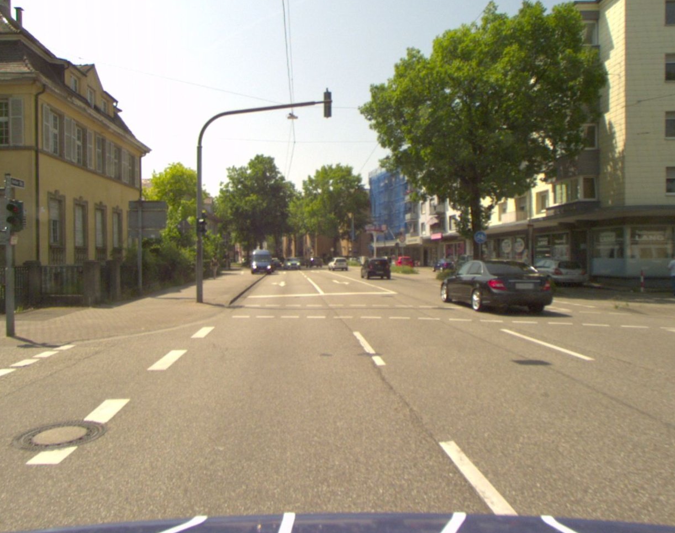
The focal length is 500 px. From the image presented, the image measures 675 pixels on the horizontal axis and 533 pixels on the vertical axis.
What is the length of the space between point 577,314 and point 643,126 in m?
15.2

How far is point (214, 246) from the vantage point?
42.0 metres

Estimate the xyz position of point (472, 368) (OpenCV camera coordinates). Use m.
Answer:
(2.07, 1.62, 8.26)

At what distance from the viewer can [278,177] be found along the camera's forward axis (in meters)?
70.9

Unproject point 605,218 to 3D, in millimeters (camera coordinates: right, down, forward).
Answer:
(12804, -2312, 25937)

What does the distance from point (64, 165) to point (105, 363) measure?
17.1m

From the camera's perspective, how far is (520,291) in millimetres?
12264

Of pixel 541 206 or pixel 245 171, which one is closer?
pixel 541 206

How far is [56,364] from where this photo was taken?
8019 millimetres

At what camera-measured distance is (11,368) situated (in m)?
7.72

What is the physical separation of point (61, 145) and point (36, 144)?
250 cm

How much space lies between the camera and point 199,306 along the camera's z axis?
54.6 feet

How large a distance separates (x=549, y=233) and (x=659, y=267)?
9.16 m

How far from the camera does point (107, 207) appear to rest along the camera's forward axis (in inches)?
1040

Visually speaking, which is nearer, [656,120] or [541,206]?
[656,120]

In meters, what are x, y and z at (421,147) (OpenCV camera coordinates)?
(3.99, -5.96, 25.74)

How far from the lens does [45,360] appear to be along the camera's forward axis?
27.4 feet

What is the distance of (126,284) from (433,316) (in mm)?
12034

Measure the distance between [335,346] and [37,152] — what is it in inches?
632

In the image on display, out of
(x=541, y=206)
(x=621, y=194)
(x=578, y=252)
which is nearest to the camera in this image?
(x=621, y=194)

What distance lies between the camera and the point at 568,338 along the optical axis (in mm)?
11553

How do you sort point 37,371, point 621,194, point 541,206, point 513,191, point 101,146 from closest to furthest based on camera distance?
1. point 37,371
2. point 513,191
3. point 101,146
4. point 621,194
5. point 541,206

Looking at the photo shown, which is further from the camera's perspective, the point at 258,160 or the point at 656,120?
the point at 258,160
